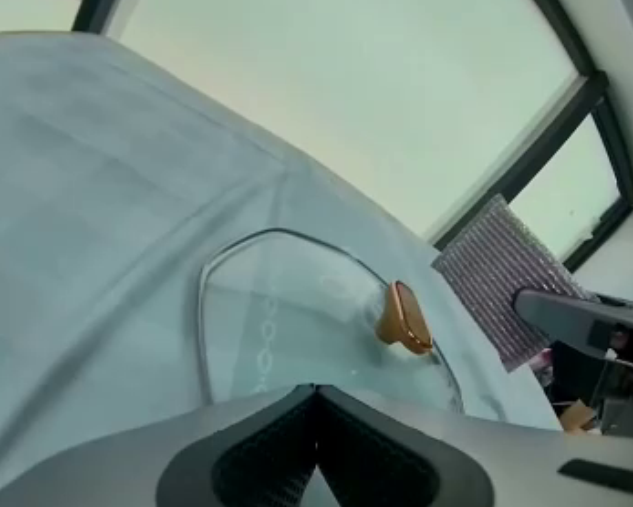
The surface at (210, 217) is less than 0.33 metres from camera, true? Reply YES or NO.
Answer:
YES.
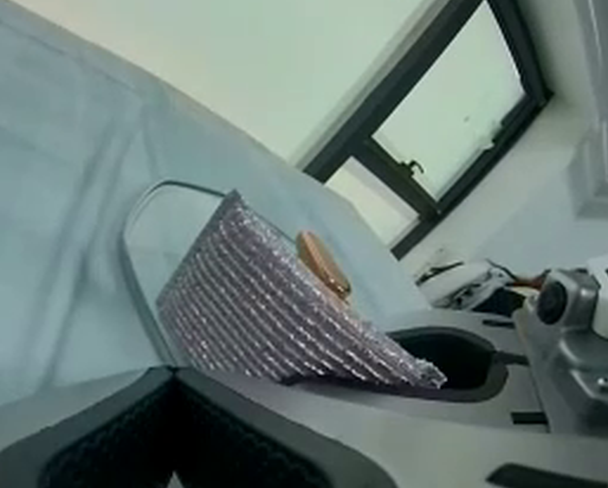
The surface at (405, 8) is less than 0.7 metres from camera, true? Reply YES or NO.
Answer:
NO.
